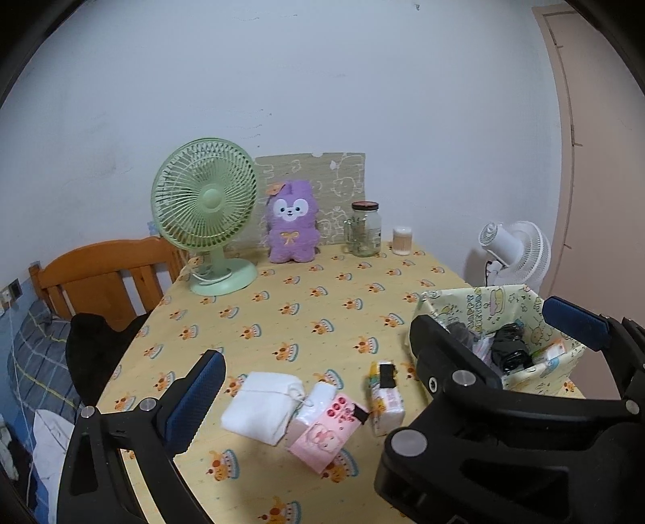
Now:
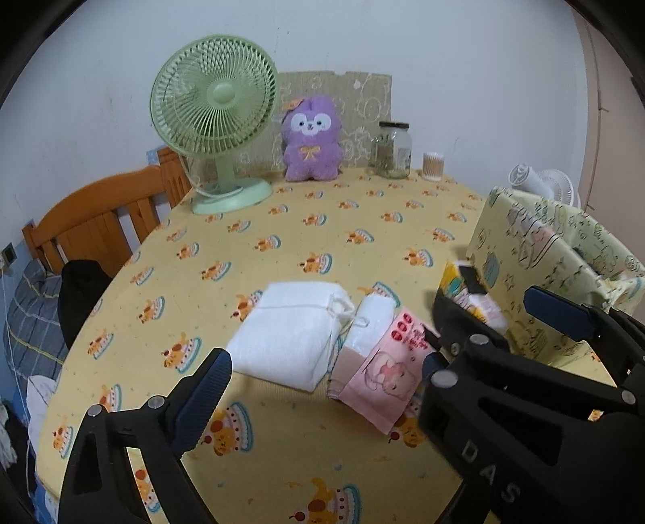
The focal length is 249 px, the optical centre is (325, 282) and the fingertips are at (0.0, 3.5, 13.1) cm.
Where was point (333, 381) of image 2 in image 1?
[287, 440]
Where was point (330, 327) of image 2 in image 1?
[287, 406]
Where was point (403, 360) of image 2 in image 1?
[334, 429]
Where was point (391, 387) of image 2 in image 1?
[323, 446]
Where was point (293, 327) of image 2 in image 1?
[264, 405]
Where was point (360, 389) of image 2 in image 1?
[303, 446]
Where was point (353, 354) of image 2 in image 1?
[301, 424]
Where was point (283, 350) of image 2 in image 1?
[257, 420]
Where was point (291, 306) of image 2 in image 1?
[263, 391]
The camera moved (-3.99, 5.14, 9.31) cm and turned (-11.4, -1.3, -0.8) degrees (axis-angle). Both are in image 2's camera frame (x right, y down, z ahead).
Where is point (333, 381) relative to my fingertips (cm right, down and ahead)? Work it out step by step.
Match in image 1: (287, 440)
Lens distortion: too large to triangulate
Estimated depth ≈ 14.6 cm
Right of the camera ≈ 0.5 cm
Down from the camera ≈ 6.2 cm
Offset = (right, down, depth) - fingertips = (0.5, 6.2, 14.6) - (0.0, 3.5, 13.1) = (0.5, 2.7, 1.5) cm
Would the fingertips close on that exact spot? no
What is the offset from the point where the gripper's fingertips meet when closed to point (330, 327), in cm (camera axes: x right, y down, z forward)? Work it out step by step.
Match in image 1: (287, 406)
Lens distortion: too large to triangulate
Estimated depth ≈ 17.1 cm
Right of the camera = (x - centre x) × depth / focal length = (330 - 325) × 17.1 / 249 = 0.3 cm
Down from the camera = (y - centre y) × depth / focal length = (327 - 282) × 17.1 / 249 = 3.1 cm
Offset = (right, down, depth) - fingertips = (0.3, 3.1, 17.1) - (0.0, 3.5, 13.1) = (0.3, -0.4, 4.0) cm
Would the fingertips close on that exact spot? no
